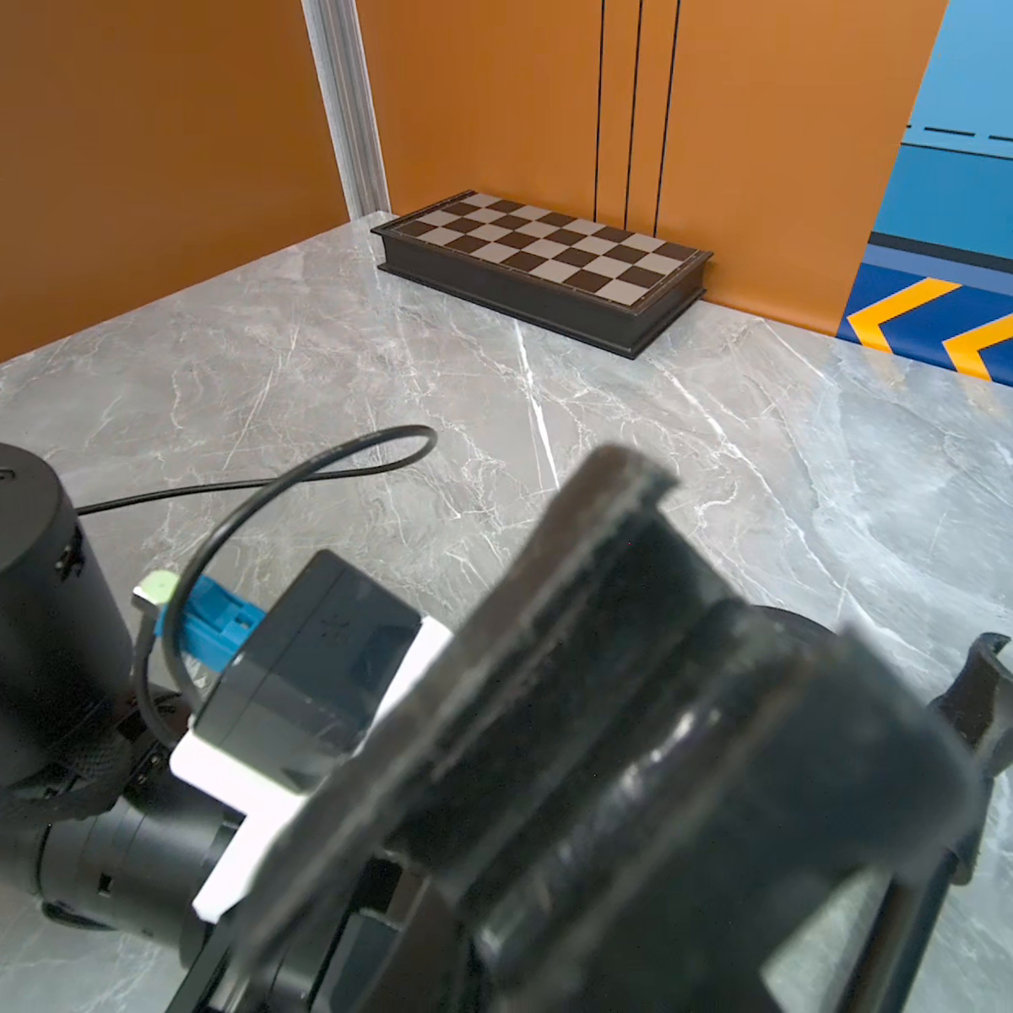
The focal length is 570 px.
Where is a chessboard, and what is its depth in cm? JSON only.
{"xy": [590, 279], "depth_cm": 50.8}
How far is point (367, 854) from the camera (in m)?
0.078
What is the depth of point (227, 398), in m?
0.440
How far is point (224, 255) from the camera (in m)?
0.637
